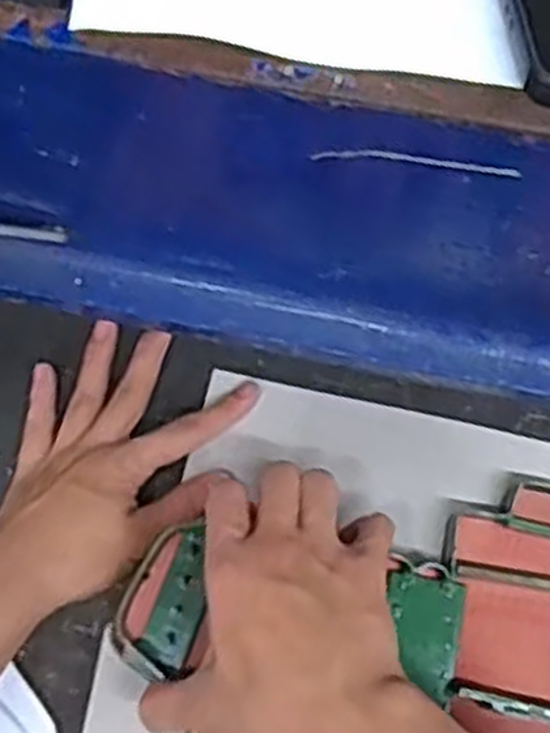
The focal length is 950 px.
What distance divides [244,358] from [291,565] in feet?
0.583

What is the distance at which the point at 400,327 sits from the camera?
42.8 centimetres

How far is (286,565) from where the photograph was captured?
42.3 cm

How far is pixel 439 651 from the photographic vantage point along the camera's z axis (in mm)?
485

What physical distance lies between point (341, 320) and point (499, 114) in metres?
0.203

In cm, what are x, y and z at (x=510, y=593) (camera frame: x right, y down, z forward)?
(12.3, 11.9, 49.1)

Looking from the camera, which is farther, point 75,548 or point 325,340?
point 75,548

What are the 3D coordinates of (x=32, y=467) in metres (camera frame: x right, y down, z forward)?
(-0.135, 0.056, 0.552)

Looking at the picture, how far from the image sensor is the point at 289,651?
0.400m

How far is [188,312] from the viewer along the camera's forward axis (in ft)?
1.462

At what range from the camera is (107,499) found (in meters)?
0.505

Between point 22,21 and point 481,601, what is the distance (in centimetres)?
36.3

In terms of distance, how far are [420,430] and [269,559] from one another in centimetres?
18.6

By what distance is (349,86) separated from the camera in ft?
0.797

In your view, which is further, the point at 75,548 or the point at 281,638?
the point at 75,548

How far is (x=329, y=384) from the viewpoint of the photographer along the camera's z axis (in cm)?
56.4

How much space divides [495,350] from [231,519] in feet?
0.477

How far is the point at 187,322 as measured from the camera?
446 millimetres

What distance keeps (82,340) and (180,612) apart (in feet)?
0.592

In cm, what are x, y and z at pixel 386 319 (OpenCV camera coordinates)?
(5.1, -2.2, 43.0)
